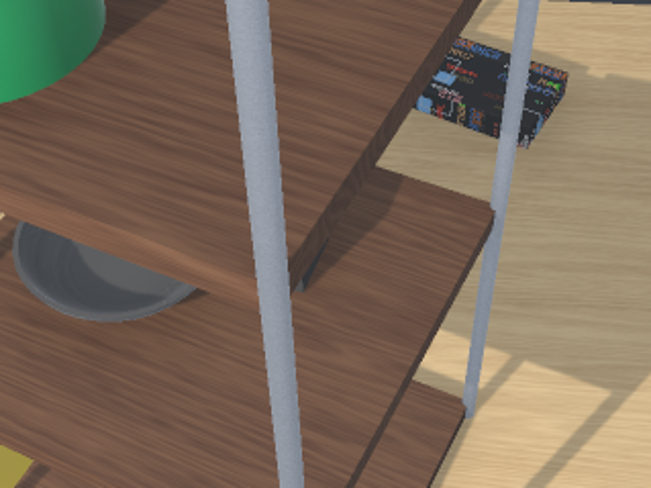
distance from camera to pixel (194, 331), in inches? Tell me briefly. Its depth is about 22.8 in.
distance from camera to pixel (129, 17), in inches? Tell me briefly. Its depth is about 16.7 in.
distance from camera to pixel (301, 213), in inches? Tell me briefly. Its depth is about 14.0 in.
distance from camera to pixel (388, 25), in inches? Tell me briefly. Its depth is about 16.4 in.
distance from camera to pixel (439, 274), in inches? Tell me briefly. Its depth is about 23.7 in.
